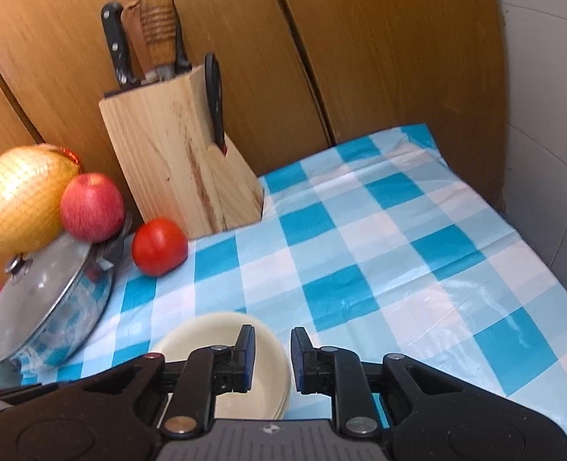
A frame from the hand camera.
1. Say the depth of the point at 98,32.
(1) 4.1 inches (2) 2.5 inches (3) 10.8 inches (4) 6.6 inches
(3)
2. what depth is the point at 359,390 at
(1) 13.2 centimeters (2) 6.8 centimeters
(2)
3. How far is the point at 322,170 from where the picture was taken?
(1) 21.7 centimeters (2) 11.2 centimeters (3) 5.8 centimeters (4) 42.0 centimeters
(4)
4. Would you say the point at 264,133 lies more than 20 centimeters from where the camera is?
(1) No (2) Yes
(2)
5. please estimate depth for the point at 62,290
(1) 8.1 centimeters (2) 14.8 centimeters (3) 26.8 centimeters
(3)
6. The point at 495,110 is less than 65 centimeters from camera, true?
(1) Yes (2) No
(1)
